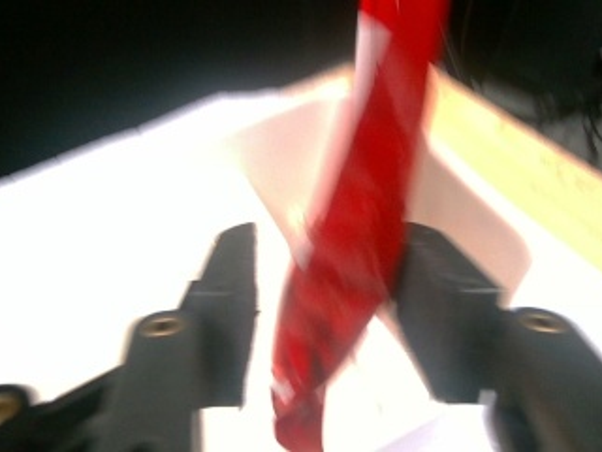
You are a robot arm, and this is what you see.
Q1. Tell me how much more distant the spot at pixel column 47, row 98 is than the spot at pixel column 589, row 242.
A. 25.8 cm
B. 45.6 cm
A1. B

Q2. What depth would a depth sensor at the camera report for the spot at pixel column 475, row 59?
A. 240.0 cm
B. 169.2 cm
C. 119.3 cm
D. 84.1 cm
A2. C

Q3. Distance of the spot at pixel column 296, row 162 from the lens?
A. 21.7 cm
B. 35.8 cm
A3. A

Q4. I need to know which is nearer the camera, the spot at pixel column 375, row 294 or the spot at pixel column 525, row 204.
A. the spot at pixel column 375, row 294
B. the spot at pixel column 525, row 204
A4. A

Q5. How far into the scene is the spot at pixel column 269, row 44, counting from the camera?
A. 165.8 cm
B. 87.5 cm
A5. B

